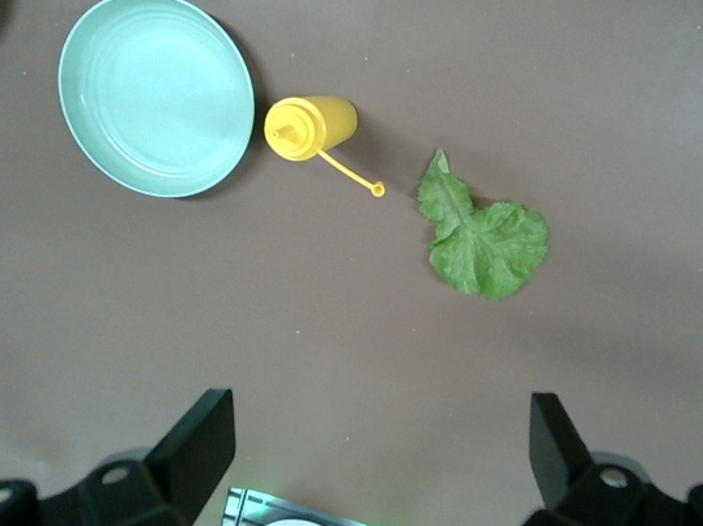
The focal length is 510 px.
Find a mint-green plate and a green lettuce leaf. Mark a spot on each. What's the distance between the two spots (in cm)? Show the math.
Mint-green plate: pixel (157, 94), depth: about 51.6 cm
Green lettuce leaf: pixel (485, 251), depth: about 53.2 cm
Offset across the image: about 37.5 cm
Depth offset = 53.2 - 51.6 = 1.6 cm
Straight-line distance = sqrt(offset across the image^2 + depth offset^2) = sqrt(37.5^2 + 1.6^2) = 37.5 cm
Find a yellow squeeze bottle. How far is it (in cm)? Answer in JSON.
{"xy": [305, 127], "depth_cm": 37.0}
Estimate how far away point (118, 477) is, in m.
0.104
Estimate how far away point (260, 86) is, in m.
0.512
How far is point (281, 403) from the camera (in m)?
0.610
